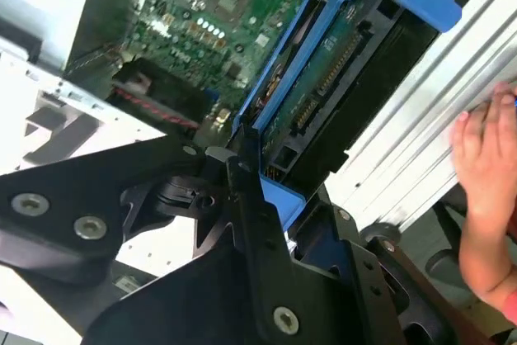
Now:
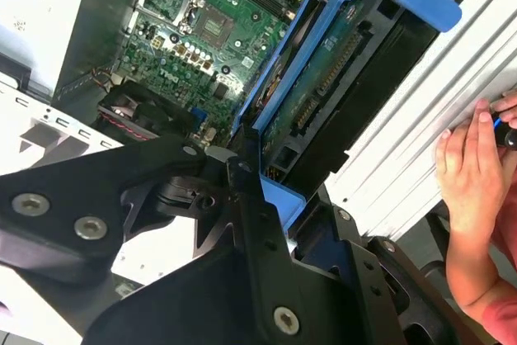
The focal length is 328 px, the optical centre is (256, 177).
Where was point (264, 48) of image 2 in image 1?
[279, 25]
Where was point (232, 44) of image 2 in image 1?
[246, 20]
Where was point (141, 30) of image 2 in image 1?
[152, 5]
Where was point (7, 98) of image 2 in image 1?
[16, 71]
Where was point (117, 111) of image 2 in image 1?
[131, 87]
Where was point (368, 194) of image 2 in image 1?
[382, 179]
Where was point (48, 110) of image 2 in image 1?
[60, 83]
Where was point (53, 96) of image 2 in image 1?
[65, 70]
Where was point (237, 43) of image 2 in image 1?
[252, 19]
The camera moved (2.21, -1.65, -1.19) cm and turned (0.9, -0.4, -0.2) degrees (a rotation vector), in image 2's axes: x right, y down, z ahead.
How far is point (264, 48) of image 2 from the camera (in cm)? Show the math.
Match in image 1: (279, 25)
Lens distortion: small
Corrected for the turn = (279, 25) rotated by (-0.9, 0.4, 0.2) degrees = (282, 31)
Shift in x = 282 - 264 = 18 px
Pixels from centre = 282 - 256 = 26 px
Depth = (focal length * move right - pixels from centre * move ahead) / shift = (328 * 2.21 - 26 * (-1.19)) / 18 = (724.88 - (-30.94)) / 18 = 755.82 / 18 = 42.0 cm
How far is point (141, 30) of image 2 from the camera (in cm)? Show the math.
Match in image 1: (152, 5)
Lens distortion: small
Corrected for the turn = (152, 5) rotated by (-0.9, 0.4, 0.2) degrees = (156, 12)
Shift in y = 12 - 30 = -18 px
Pixels from centre = 12 - 177 = -165 px
Depth = (focal length * move down - pixels from centre * move ahead) / shift = (328 * (-1.65) - (-165) * (-1.19)) / (-18) = (-541.2 - 196.35) / (-18) = -737.55 / (-18) = 41.0 cm
